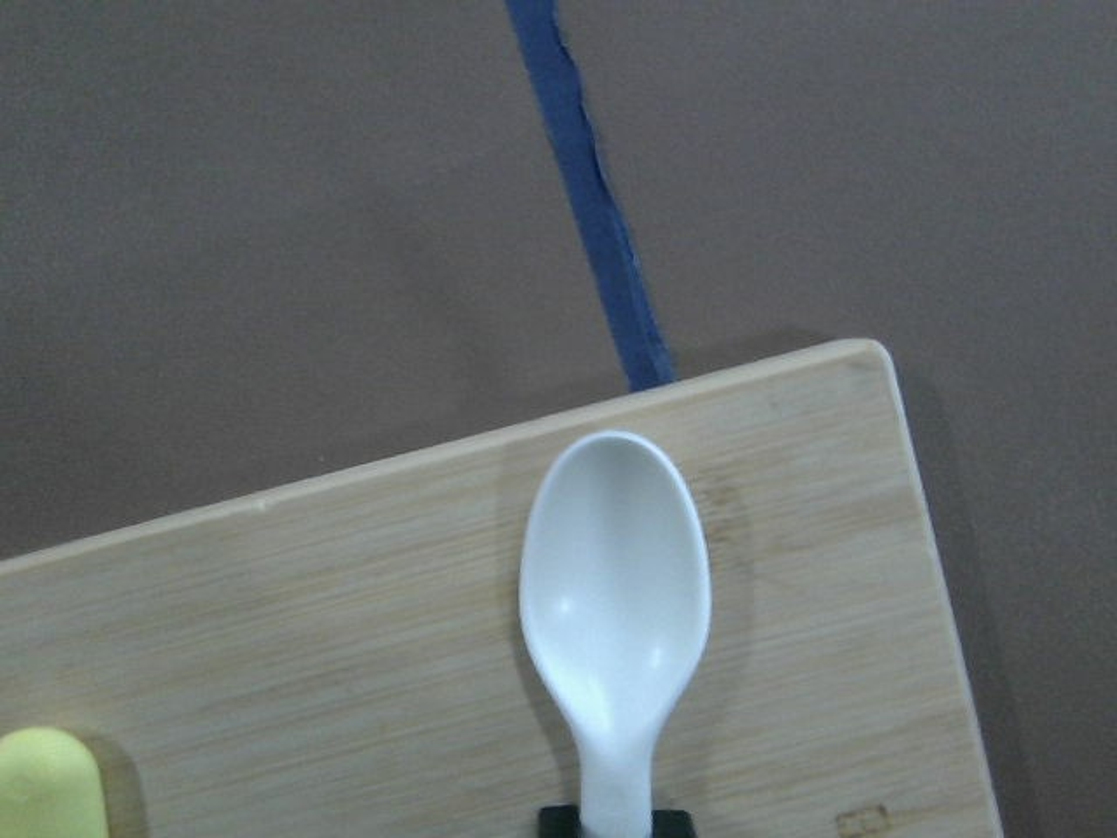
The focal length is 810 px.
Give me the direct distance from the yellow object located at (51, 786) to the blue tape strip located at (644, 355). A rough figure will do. 137 mm
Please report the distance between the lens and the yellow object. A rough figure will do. 147 mm
